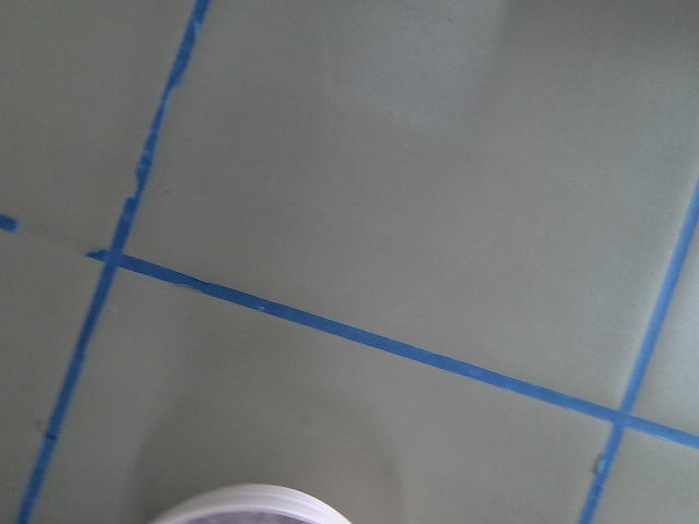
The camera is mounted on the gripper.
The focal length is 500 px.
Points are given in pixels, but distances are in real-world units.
Operator: What's the spatial distance between point (481,361) and point (90,237)?
Robot: 30.4 cm
Operator: From the camera, how far is point (481,361)?
Robot: 38.3 cm
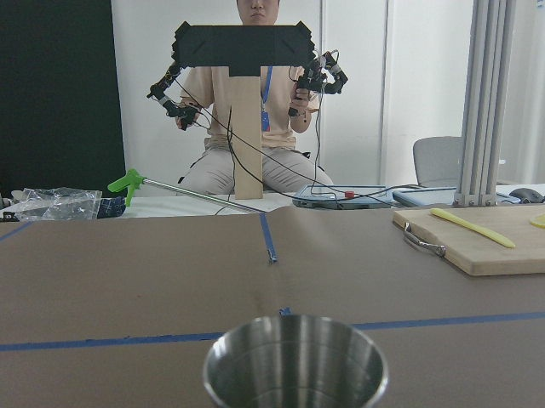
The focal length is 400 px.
Operator: What's the spatial distance between point (372,104) and point (271,206)?
Robot: 171.3 cm
Operator: From the camera, how far is point (75,391)?
Robot: 26.6 cm
